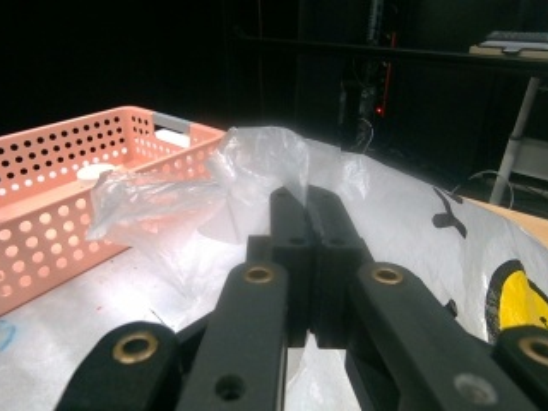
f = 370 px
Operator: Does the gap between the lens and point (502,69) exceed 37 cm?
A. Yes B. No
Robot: A
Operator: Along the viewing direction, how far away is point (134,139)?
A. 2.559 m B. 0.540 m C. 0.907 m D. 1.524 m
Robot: B
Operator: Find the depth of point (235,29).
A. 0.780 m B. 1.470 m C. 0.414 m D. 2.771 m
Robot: B
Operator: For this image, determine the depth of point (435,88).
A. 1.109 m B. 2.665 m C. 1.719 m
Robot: C
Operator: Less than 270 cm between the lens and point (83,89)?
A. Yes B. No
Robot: A
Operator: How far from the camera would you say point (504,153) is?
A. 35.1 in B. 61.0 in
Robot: B
